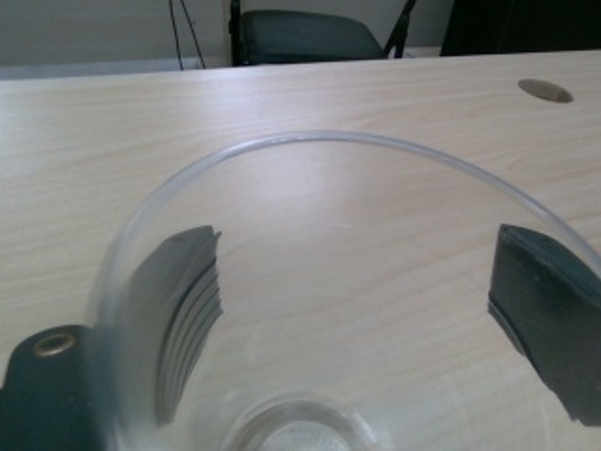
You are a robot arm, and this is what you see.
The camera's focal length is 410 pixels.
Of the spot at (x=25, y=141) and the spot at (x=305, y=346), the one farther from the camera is the spot at (x=25, y=141).
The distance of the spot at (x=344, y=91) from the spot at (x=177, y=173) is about 6.3 inches.
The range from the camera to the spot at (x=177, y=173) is 8.6 inches.
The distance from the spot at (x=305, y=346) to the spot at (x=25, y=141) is 7.7 inches.
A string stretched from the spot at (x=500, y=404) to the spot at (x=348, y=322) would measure 2.4 inches.
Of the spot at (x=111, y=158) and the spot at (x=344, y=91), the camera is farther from the spot at (x=344, y=91).
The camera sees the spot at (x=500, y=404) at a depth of 5.5 inches.
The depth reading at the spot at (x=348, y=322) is 6.3 inches.
